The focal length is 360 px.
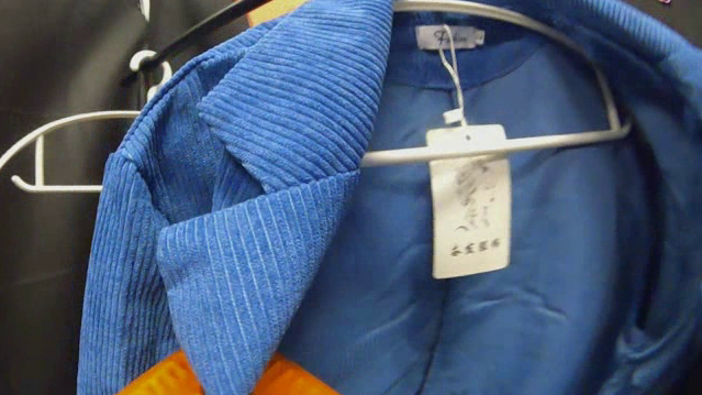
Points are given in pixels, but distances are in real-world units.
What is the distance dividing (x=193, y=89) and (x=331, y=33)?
6.8 cm

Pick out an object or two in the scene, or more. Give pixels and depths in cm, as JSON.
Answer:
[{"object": "paper tag", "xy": [468, 203], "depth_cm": 19.5}]

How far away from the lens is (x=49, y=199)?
17.97 inches

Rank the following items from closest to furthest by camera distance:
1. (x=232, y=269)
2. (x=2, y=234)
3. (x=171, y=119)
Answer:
(x=232, y=269) < (x=171, y=119) < (x=2, y=234)

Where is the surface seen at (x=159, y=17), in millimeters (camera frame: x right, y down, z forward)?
(-510, -593, 769)

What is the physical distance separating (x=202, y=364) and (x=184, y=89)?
12.9cm

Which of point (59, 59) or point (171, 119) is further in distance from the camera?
point (59, 59)

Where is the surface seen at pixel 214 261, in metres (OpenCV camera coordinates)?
(-0.042, 0.024, 0.105)

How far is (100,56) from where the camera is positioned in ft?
2.020

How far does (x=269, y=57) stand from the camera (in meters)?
0.124

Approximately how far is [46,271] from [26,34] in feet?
1.807

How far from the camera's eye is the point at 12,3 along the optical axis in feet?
1.139

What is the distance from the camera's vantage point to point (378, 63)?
0.127 m

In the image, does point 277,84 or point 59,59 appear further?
point 59,59

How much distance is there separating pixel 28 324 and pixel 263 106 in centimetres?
61.0

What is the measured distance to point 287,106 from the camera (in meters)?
0.116

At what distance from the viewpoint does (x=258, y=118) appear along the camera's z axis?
0.116 m

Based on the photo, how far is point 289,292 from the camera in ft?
0.343
